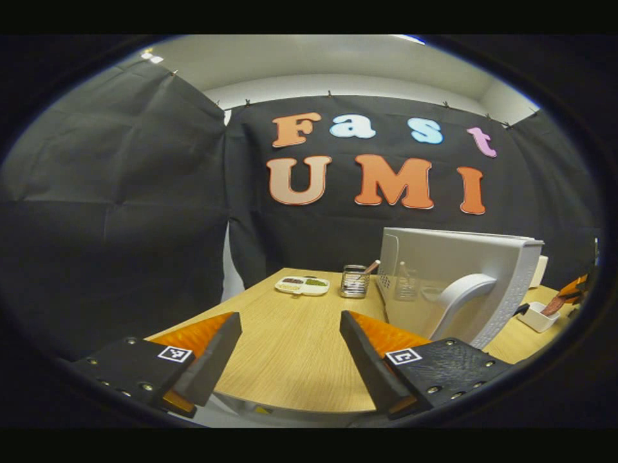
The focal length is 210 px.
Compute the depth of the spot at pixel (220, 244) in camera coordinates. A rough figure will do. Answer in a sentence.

In this image, the depth of the spot at pixel (220, 244) is roughly 41 inches.

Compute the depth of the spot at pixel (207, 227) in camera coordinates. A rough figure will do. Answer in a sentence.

In this image, the depth of the spot at pixel (207, 227) is roughly 38 inches.

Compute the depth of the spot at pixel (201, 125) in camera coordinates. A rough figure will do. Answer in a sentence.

In this image, the depth of the spot at pixel (201, 125) is roughly 36 inches.

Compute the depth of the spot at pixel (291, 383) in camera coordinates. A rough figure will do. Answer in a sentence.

In this image, the depth of the spot at pixel (291, 383) is roughly 8 inches.

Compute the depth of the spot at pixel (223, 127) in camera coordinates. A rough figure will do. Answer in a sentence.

In this image, the depth of the spot at pixel (223, 127) is roughly 45 inches.

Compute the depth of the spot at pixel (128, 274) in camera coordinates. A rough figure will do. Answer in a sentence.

In this image, the depth of the spot at pixel (128, 274) is roughly 20 inches.

